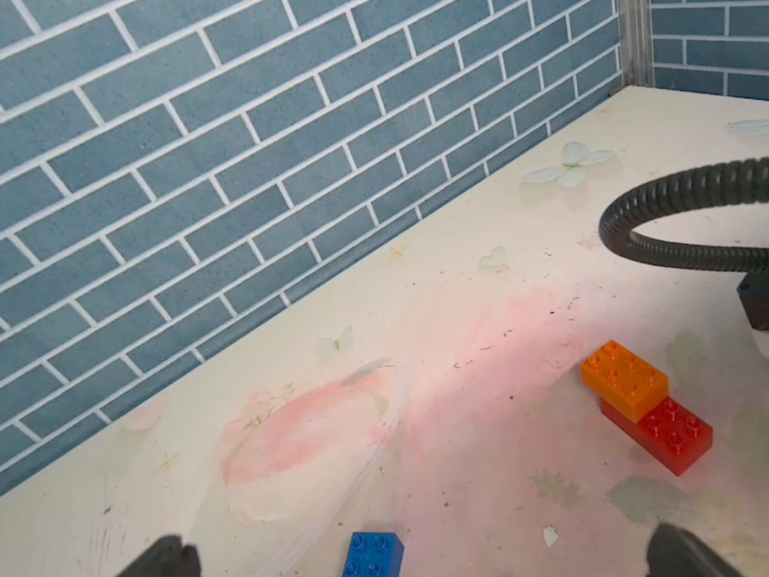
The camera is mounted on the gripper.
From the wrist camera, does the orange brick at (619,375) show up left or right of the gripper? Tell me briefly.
right

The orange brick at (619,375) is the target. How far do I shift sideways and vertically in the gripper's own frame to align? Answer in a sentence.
You'd move 13.2 centimeters right and 11.7 centimeters down.

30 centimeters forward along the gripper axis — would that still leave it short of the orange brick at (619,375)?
No

